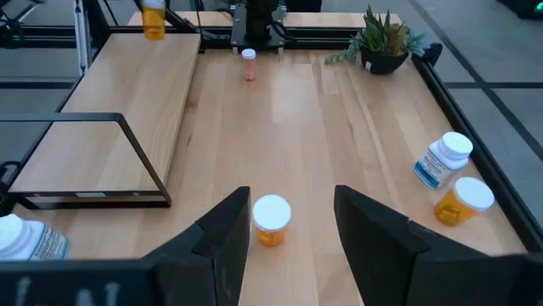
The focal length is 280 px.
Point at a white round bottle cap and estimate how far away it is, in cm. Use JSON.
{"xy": [272, 207], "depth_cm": 32.8}
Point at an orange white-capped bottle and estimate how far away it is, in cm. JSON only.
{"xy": [153, 13], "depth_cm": 50.1}
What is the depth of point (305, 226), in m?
0.383
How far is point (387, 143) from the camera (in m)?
0.484
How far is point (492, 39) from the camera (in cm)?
250.8
